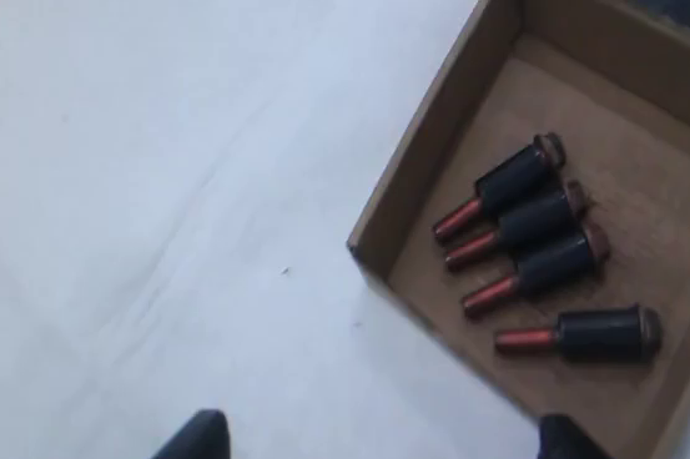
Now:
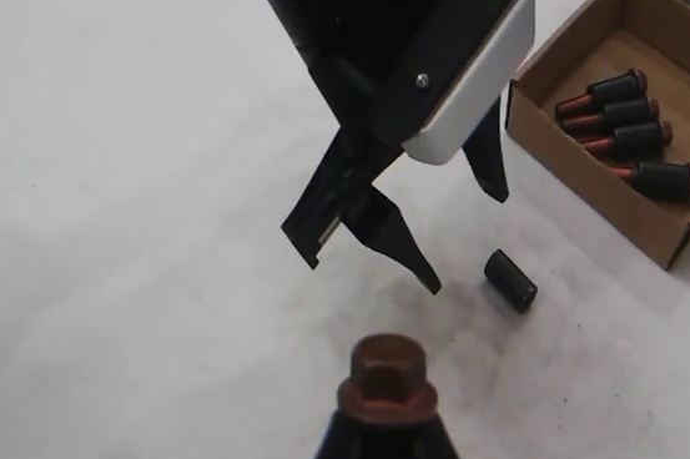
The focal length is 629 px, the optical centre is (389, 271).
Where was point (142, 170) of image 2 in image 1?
out of view
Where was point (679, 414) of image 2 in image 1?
out of view
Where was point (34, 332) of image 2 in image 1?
out of view
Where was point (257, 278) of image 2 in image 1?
out of view
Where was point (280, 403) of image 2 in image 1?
out of view
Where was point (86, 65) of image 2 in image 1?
out of view
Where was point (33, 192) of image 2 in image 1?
out of view
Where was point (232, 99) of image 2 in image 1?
out of view
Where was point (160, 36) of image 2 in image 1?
out of view
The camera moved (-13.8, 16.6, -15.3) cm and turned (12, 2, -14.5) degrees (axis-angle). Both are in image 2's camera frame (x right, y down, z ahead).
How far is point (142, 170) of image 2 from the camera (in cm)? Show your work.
In image 1: out of view, so can't triangulate
Estimated depth ≈ 45.8 cm
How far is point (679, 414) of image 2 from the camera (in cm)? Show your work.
In image 1: out of view, so can't triangulate
Estimated depth ≈ 34.8 cm
